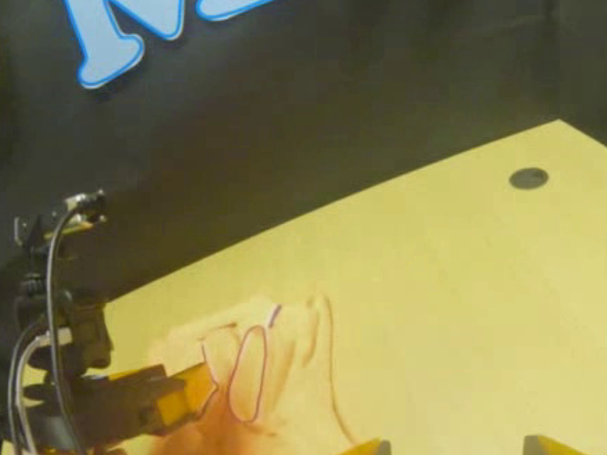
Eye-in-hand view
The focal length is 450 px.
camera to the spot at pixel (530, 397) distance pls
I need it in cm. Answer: 29.1 cm.
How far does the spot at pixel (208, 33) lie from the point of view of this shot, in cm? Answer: 57.2 cm.
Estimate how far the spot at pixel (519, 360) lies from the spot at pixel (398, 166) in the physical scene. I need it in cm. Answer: 45.4 cm.
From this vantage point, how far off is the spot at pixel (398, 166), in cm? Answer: 70.9 cm.
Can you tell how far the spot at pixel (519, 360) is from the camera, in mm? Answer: 326 mm.
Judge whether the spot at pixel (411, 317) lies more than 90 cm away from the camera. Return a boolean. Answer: False
